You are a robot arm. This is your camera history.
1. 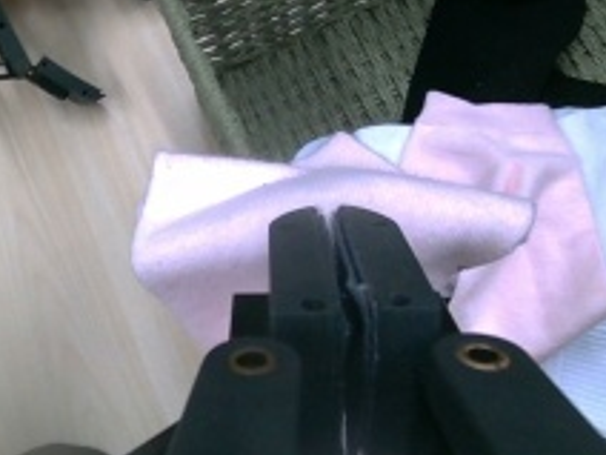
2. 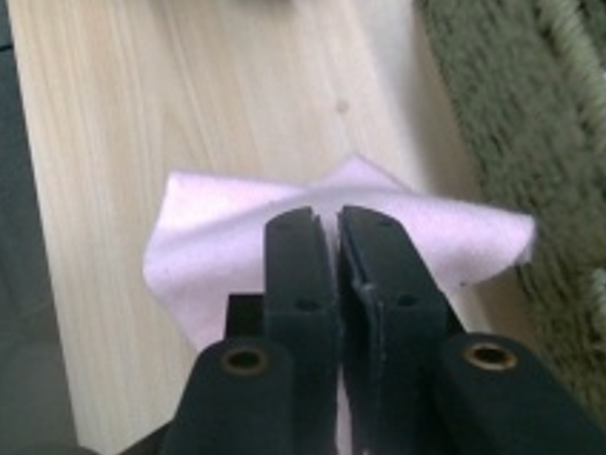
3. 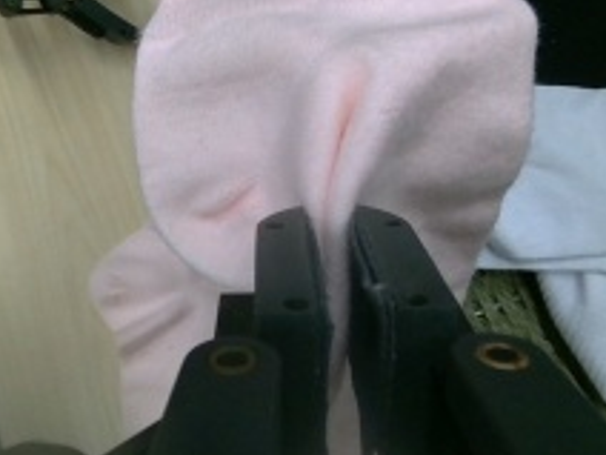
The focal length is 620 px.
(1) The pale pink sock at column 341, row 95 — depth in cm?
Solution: 11.3 cm
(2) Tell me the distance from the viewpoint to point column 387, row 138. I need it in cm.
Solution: 11.4 cm
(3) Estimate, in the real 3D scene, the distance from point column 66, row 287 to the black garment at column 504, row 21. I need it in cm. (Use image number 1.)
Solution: 28.3 cm
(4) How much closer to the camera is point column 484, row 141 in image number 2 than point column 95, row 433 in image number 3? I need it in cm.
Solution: 6.6 cm
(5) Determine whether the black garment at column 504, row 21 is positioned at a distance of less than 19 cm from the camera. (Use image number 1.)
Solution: No
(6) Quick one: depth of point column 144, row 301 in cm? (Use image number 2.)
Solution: 27.3 cm
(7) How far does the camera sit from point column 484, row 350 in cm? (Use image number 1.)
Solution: 7.4 cm
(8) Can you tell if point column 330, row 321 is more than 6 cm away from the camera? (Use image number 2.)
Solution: Yes
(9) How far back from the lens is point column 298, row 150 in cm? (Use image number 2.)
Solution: 28.0 cm
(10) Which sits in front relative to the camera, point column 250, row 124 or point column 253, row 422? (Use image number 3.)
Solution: Point column 253, row 422
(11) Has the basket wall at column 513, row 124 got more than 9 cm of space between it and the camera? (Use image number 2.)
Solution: Yes
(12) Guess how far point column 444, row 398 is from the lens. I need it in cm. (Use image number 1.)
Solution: 6.9 cm
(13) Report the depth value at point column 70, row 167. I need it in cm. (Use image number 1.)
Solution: 36.2 cm
